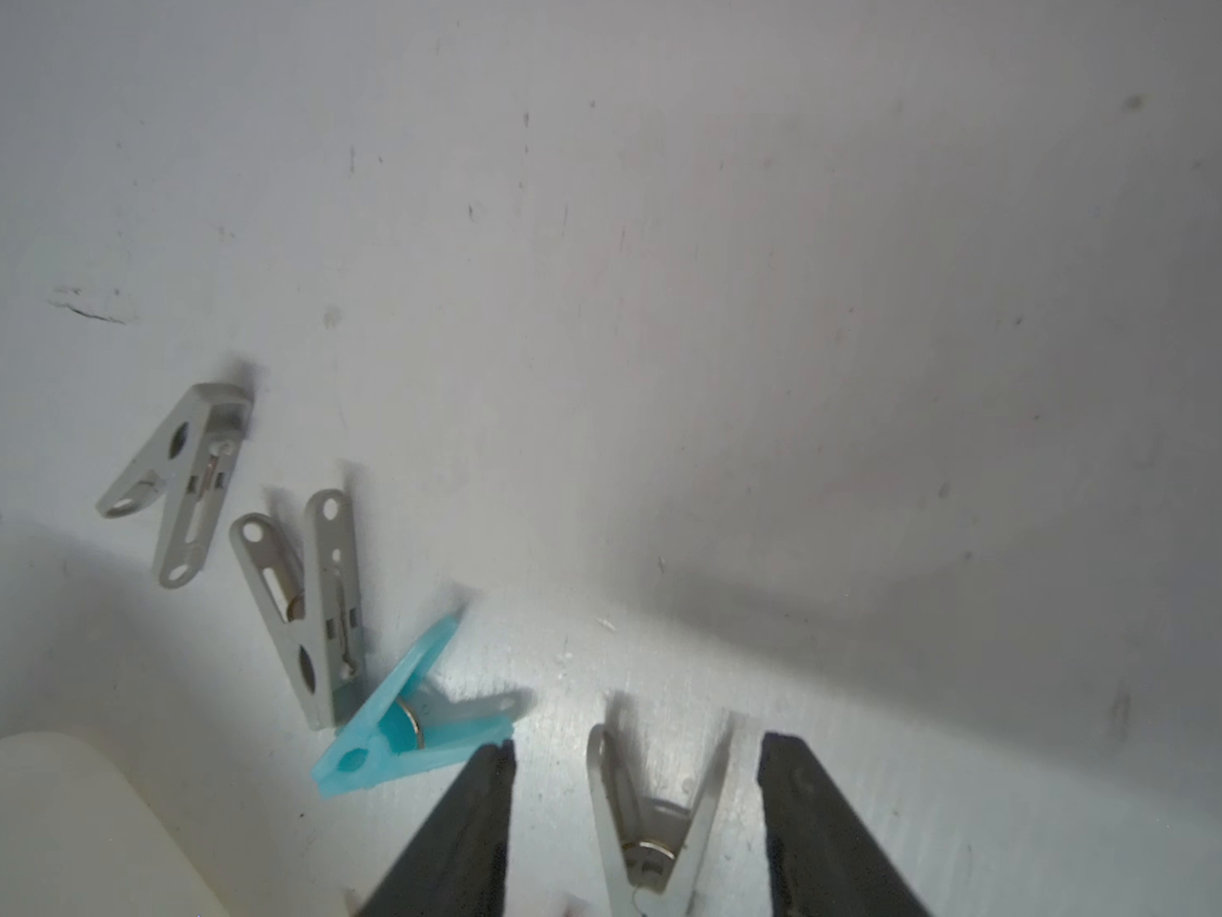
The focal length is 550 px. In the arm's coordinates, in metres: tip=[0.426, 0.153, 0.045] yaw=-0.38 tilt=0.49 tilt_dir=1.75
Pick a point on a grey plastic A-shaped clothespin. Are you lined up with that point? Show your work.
Grey plastic A-shaped clothespin: at (651, 828)
Spot straight below the gripper: (648, 671)
Gap right in the picture ≈ 0.001 m
Gap up in the picture ≈ -0.035 m
Picture right, in the arm's axes = (cos(yaw), sin(yaw)) = (cos(-0.38), sin(-0.38)) = (0.929, -0.371)
Picture up, in the arm's axes = (-sin(yaw), cos(yaw)) = (0.371, 0.929)
Move = gap right * picture right + gap up * picture up = 0.001 * (0.929, -0.371) + (-0.035) * (0.371, 0.929) = (-0.012, -0.033) m
Target = tip + move = (0.426, 0.153) + (-0.012, -0.033) = (0.414, 0.120) m
Distance to move = sqrt((-0.012)^2 + (-0.033)^2) = 0.035 m
Lined up (within 0.02 m)? 0.035 >= 0.02, so no
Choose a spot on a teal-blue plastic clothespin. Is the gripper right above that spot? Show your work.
Teal-blue plastic clothespin: at (408, 721)
Spot straight below the gripper: (648, 671)
Gap right in the picture ≈ -0.061 m
Gap up in the picture ≈ -0.019 m
Picture right, in the arm's axes = (cos(yaw), sin(yaw)) = (cos(-0.38), sin(-0.38)) = (0.929, -0.371)
Picture up, in the arm's axes = (-sin(yaw), cos(yaw)) = (0.371, 0.929)
Move = gap right * picture right + gap up * picture up = -0.061 * (0.929, -0.371) + (-0.019) * (0.371, 0.929) = (-0.064, 0.005) m
Target = tip + move = (0.426, 0.153) + (-0.064, 0.005) = (0.362, 0.158) m
Distance to move = sqrt((-0.064)^2 + 0.005^2) = 0.064 m
Lined up (within 0.02 m)? 0.064 >= 0.02, so no
